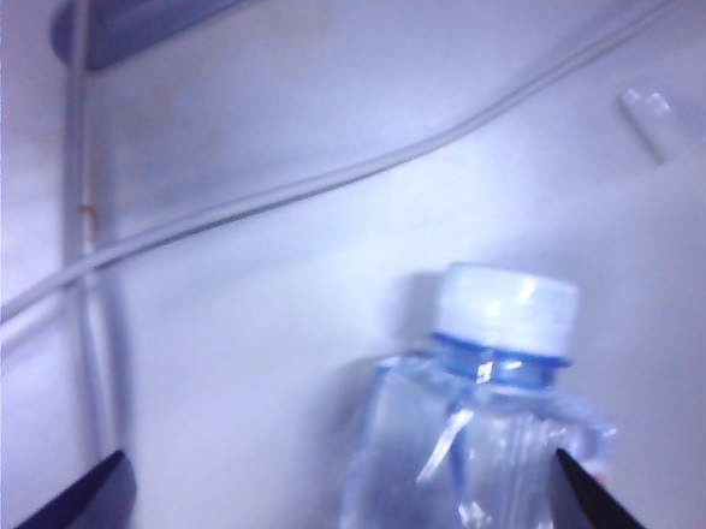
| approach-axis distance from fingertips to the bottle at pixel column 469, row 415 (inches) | 0.7 |
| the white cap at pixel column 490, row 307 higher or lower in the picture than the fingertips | higher |
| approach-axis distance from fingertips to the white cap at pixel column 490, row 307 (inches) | 1.3 |
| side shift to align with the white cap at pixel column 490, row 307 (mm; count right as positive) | 30 |
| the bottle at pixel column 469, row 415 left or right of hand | right |
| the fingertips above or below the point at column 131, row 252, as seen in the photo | below |
